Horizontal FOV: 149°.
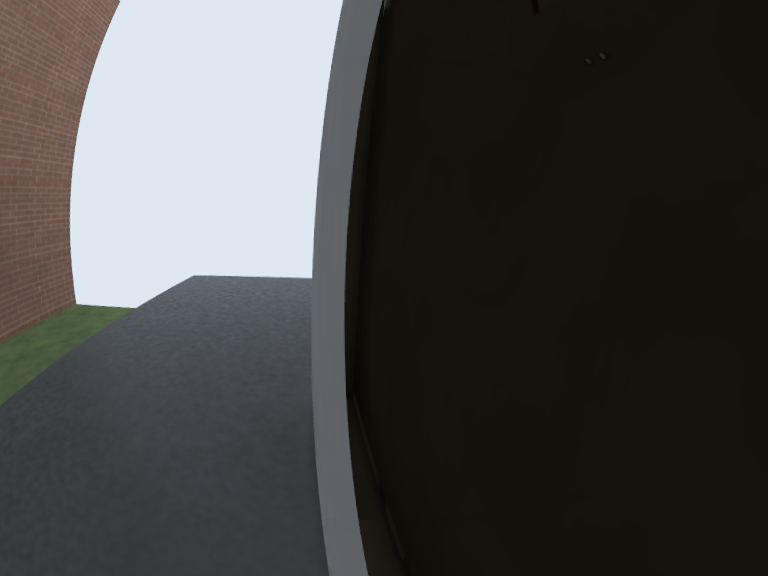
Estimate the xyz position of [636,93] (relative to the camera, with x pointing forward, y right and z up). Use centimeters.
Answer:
(14.1, 20.8, 16.0)

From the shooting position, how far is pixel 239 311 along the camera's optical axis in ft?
9.266

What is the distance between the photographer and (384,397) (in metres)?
0.914

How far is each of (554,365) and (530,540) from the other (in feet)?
0.735

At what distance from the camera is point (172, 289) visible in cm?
332.3

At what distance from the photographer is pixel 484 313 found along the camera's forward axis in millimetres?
394

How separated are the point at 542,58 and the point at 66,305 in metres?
5.614

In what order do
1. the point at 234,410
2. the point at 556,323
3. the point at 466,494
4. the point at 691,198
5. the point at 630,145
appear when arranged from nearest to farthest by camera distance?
1. the point at 691,198
2. the point at 630,145
3. the point at 556,323
4. the point at 466,494
5. the point at 234,410

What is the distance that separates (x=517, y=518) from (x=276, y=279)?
15.060 ft

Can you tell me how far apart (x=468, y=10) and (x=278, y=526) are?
1.476 m

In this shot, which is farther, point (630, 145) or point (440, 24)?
point (440, 24)

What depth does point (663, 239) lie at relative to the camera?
0.145m

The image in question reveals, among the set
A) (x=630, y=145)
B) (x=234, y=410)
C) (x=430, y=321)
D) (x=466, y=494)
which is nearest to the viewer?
(x=630, y=145)

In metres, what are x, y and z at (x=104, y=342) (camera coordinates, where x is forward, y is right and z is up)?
(1.631, -2.299, -0.448)

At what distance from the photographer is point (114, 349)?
1582 mm

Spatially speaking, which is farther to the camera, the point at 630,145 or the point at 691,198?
the point at 630,145

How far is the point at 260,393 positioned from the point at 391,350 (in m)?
1.073

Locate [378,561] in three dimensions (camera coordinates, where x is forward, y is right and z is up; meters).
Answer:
(0.642, -0.017, -0.851)

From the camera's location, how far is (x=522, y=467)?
0.279 meters

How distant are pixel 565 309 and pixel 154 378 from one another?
81.19 inches

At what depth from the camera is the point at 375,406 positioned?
103.8cm

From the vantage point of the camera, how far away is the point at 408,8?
709 mm

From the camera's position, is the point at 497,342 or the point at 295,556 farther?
the point at 295,556
